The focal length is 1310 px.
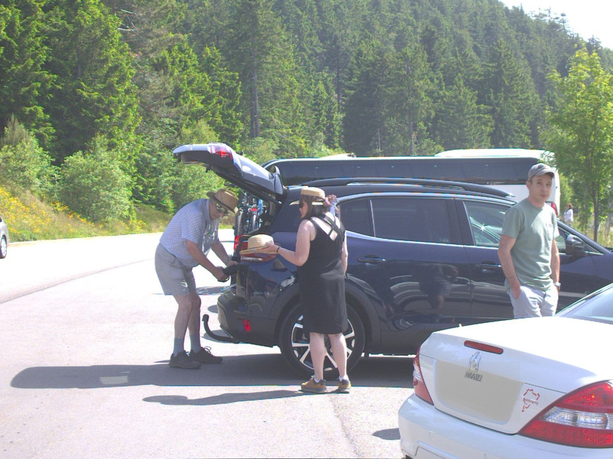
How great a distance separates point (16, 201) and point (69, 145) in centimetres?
1706

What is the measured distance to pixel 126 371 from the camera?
11.3m

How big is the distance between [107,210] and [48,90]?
28.3ft

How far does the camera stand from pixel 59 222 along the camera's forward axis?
6231 cm

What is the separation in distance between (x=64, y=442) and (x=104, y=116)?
72.3 m

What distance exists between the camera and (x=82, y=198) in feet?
246

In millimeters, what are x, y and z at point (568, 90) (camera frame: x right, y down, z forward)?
(5205, -2752, 26163)

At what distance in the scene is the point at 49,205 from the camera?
213ft

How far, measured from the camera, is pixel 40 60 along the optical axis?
7632 cm

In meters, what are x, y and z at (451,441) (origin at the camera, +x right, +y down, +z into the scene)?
(0.60, 0.87, 5.44)

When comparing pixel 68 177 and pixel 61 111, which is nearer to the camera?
pixel 68 177

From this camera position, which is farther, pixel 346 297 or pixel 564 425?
pixel 346 297

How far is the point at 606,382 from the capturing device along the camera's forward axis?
4.82 meters

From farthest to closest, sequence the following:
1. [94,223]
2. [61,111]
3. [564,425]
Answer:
1. [61,111]
2. [94,223]
3. [564,425]

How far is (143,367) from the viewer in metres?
11.7

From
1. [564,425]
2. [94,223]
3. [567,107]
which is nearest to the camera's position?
[564,425]

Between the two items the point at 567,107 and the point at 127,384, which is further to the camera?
the point at 567,107

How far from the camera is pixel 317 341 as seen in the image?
998cm

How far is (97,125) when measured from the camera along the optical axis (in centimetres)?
7957

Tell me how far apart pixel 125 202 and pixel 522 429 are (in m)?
68.2

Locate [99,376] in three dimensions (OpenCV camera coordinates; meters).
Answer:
(-1.74, 1.23, 11.03)

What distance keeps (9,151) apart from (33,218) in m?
6.78

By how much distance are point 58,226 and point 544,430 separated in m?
58.7
